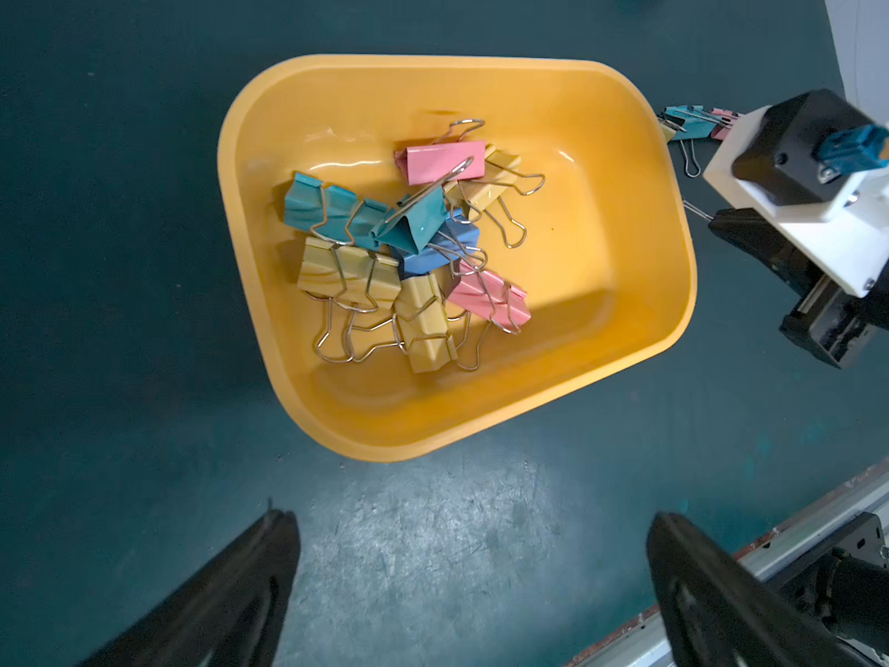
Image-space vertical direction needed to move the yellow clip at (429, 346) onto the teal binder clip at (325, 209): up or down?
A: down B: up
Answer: B
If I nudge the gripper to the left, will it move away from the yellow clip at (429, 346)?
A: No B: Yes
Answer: A
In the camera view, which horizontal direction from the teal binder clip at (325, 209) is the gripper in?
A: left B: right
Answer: B
